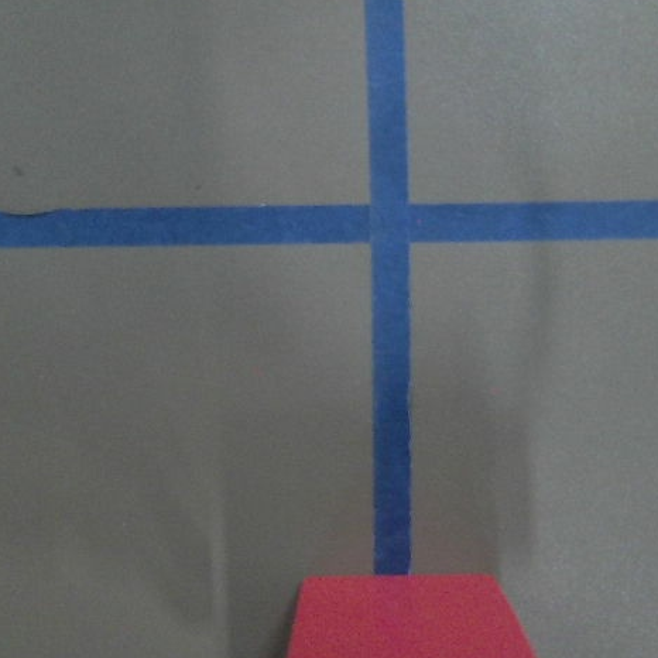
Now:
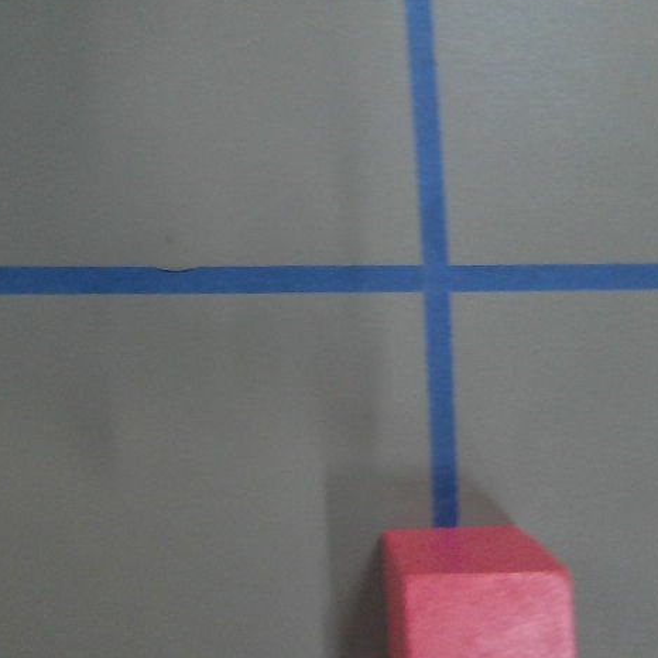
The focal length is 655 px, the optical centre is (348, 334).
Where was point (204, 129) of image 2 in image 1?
out of view
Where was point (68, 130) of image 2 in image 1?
out of view
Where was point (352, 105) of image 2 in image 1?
out of view
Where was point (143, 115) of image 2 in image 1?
out of view
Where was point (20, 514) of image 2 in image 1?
out of view
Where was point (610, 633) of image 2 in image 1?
out of view
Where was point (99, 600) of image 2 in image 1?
out of view
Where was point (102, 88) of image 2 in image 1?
out of view
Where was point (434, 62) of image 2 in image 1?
out of view
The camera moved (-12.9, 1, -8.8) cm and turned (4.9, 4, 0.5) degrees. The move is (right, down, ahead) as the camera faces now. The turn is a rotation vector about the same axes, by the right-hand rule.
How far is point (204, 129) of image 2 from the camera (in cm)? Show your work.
Match in image 1: out of view, so can't triangulate
Estimated depth: about 25.3 cm
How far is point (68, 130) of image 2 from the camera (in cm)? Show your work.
Match in image 1: out of view, so can't triangulate
Estimated depth: about 24.9 cm
